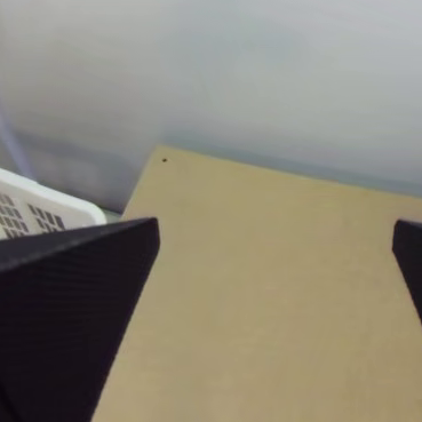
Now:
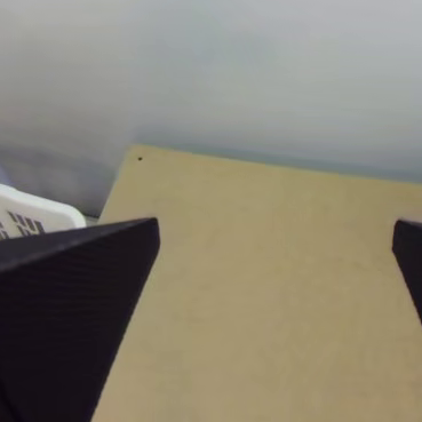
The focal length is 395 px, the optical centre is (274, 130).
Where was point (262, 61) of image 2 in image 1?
[293, 70]
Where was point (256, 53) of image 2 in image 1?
[288, 62]
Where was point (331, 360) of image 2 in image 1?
[341, 373]
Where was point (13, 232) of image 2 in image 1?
[32, 225]
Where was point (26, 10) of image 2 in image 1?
[57, 6]
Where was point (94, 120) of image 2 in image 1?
[120, 118]
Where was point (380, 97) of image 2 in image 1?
[408, 113]
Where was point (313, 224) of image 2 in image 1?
[334, 236]
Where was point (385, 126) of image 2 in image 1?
[412, 142]
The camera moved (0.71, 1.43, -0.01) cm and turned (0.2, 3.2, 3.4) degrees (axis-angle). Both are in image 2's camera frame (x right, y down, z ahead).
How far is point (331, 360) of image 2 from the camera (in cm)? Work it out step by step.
Match in image 1: (341, 373)
Lens distortion: too large to triangulate
Estimated depth ≈ 39.6 cm
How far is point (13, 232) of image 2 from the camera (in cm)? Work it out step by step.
Match in image 1: (32, 225)
Lens distortion: too large to triangulate
Estimated depth ≈ 57.7 cm
